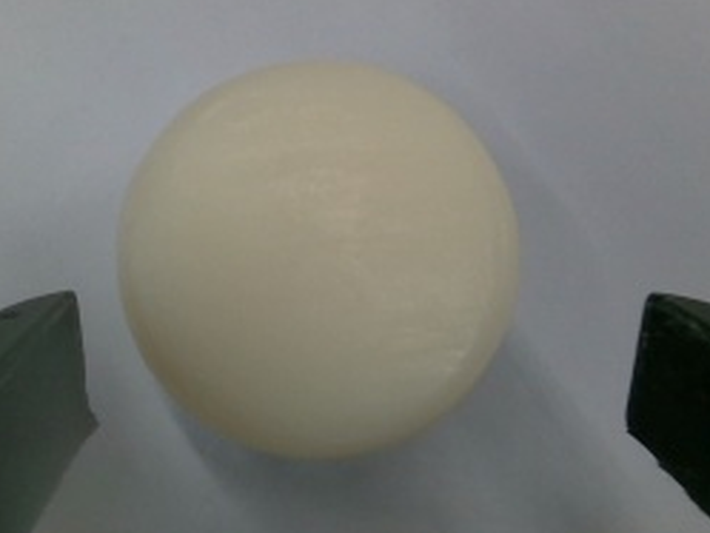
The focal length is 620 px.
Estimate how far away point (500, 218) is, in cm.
9.8
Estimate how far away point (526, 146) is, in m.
0.135
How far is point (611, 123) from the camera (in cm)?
13.6
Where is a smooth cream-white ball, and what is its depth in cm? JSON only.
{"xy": [317, 257], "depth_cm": 9.4}
